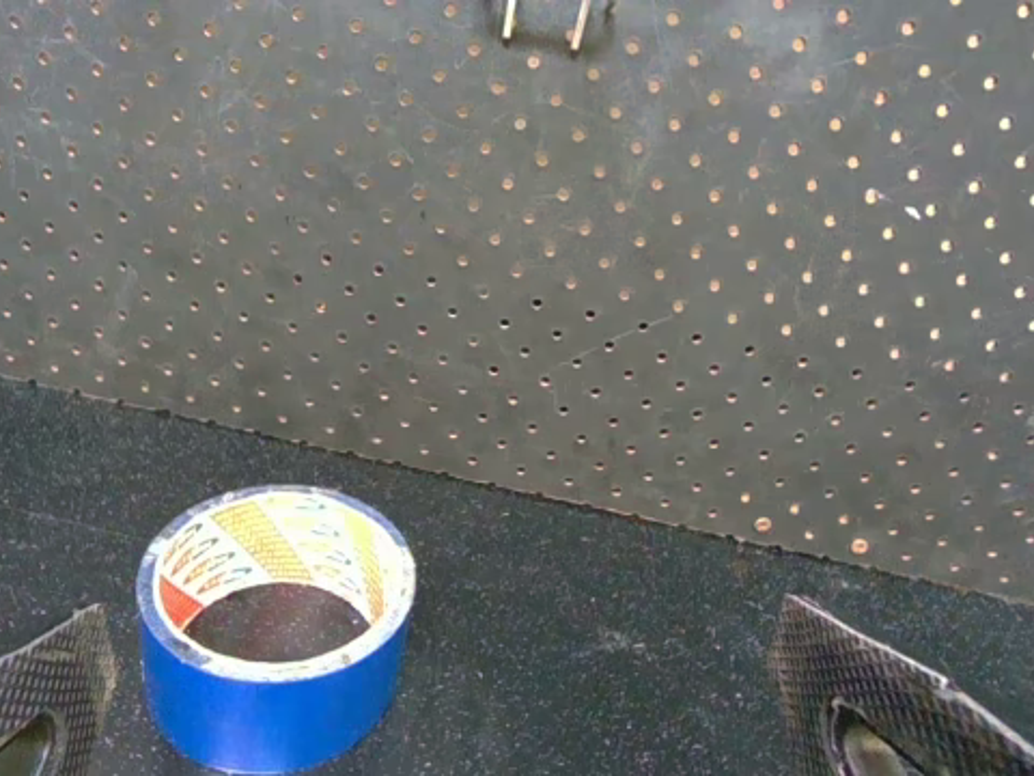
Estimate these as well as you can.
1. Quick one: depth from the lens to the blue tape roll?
Somewhere near 21.0 cm.
